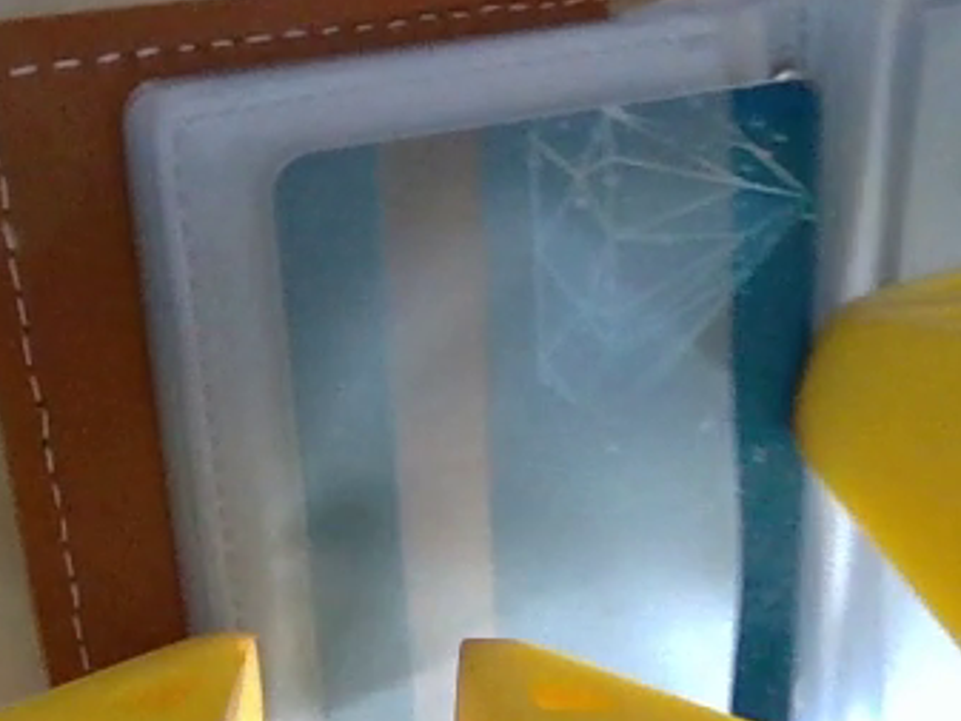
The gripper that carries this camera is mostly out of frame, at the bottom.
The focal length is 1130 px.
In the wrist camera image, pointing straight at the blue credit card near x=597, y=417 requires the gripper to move up.
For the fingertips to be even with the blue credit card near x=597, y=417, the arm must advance 2 cm.
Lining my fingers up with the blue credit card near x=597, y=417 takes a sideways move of 2 cm to the right.
